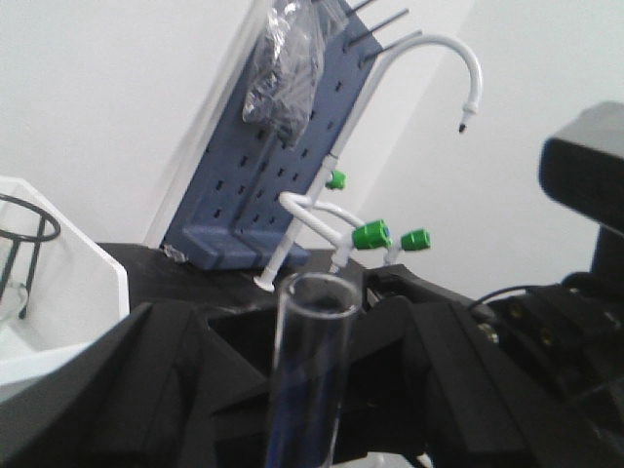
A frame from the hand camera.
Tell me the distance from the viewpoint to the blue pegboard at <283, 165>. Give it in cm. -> 98.5 centimetres
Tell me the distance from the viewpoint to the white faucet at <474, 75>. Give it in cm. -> 76.0 centimetres
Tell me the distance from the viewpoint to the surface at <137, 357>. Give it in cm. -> 9.3 centimetres
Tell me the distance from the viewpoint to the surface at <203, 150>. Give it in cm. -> 79.4 centimetres
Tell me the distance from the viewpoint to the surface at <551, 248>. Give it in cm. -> 125.1 centimetres
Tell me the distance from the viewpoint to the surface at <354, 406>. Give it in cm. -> 17.4 centimetres
